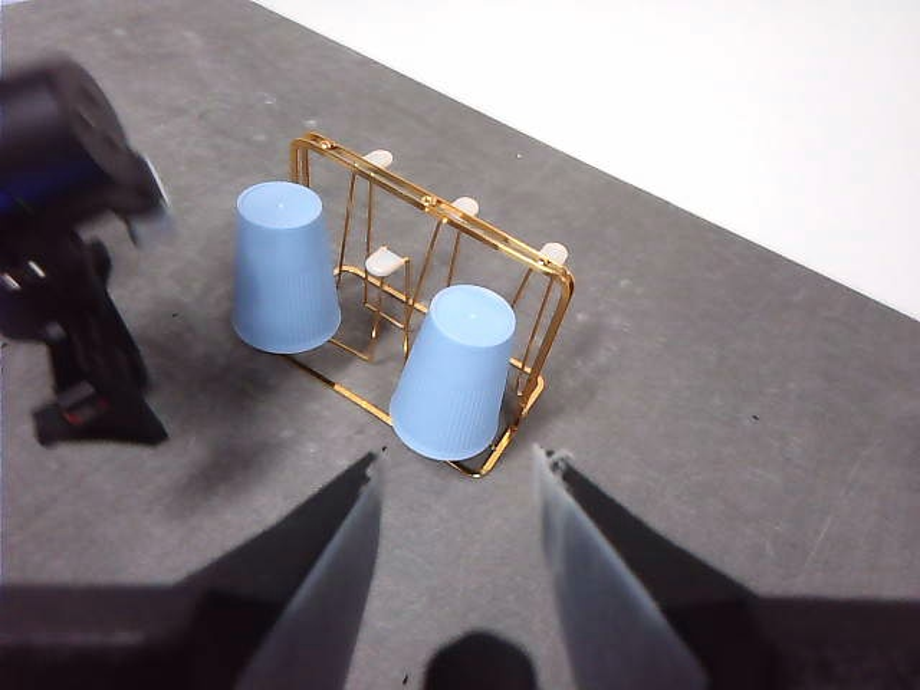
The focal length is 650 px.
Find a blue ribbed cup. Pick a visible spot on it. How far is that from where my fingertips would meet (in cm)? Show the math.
Where the fingertips would meet: at (476, 498), depth ≈ 12.3 cm
Blue ribbed cup: at (285, 301), depth ≈ 43.9 cm
Ahead = object depth - fingertip depth = 43.9 - 12.3 = 31.6 cm
Right of the fingertips ≈ -12.7 cm
Down from the fingertips ≈ -5.8 cm
Total distance = √(ahead² + right² + down²) = √(31.6² + (-12.7)² + (-5.8)²) = 34.5 cm
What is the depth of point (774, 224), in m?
0.771
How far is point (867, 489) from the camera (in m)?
0.566
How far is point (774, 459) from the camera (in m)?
0.569
